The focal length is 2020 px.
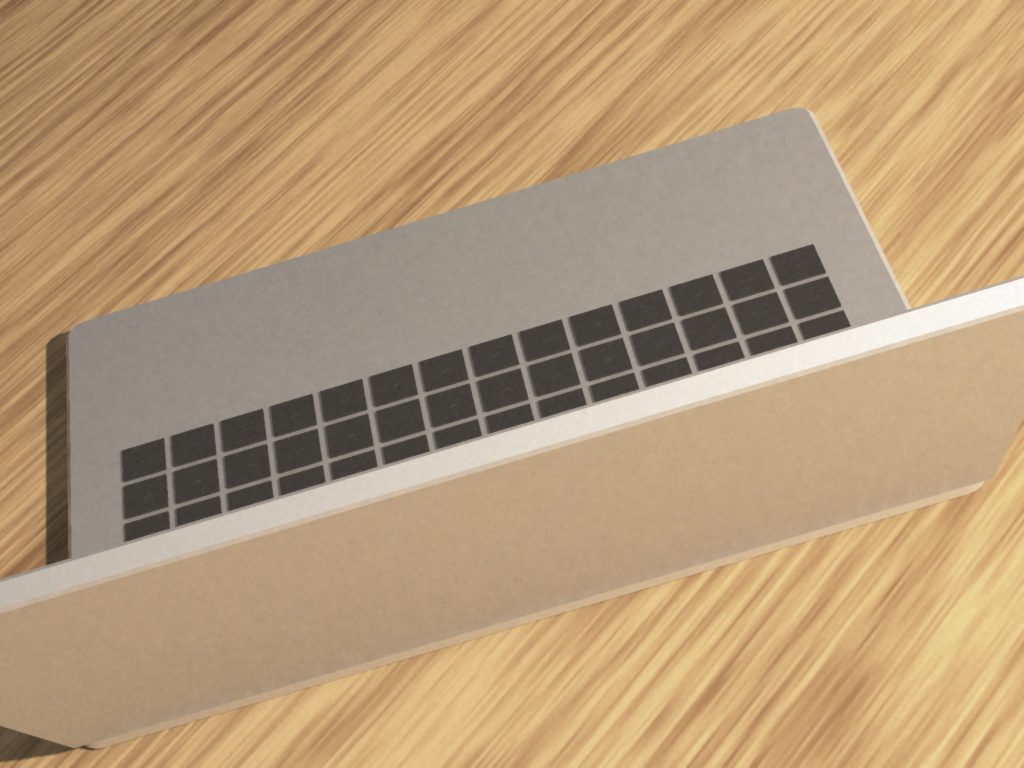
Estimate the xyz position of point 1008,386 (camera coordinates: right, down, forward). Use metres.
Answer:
(0.130, 0.001, 0.530)

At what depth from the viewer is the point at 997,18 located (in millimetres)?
822

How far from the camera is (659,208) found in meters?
0.768

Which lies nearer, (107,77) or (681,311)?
(681,311)

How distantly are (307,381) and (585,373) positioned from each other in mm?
106

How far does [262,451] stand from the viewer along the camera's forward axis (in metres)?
0.723

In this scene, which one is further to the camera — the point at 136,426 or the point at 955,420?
the point at 136,426

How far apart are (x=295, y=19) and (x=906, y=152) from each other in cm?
31.6

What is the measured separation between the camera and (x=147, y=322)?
2.600 feet

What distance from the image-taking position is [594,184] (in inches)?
31.01

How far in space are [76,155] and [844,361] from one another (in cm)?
53.1

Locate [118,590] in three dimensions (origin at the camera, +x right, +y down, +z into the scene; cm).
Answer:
(-9.4, 4.9, 48.1)

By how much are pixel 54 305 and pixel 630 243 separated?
24.6cm

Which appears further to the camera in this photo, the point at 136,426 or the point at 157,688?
the point at 136,426

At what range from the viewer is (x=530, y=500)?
507 mm

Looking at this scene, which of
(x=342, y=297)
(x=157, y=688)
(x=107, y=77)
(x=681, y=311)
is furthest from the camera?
(x=107, y=77)

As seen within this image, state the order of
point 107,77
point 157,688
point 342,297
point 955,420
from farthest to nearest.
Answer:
1. point 107,77
2. point 342,297
3. point 157,688
4. point 955,420

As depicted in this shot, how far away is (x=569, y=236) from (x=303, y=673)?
0.706ft

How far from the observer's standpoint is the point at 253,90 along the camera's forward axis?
2.995 feet

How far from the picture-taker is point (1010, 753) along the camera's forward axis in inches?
22.77

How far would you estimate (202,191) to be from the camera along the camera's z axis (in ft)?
2.844

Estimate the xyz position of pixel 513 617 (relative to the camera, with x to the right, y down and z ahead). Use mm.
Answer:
(0, 75, 646)

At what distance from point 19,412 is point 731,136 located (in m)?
0.298
